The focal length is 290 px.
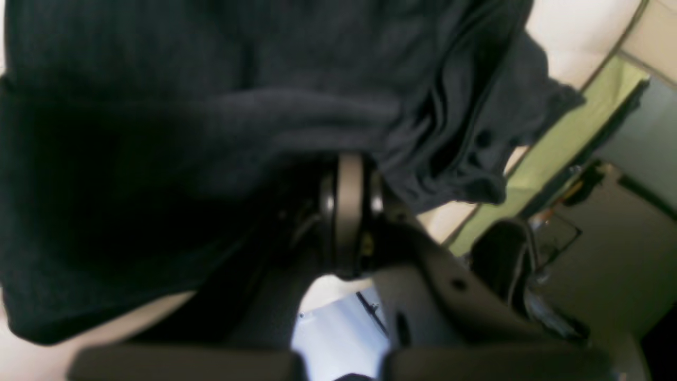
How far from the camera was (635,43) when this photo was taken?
14.41 inches

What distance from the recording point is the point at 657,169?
1.019 metres

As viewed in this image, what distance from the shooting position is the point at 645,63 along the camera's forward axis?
1.193 feet

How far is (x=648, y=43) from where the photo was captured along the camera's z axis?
0.357m

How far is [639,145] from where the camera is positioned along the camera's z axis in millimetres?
1038
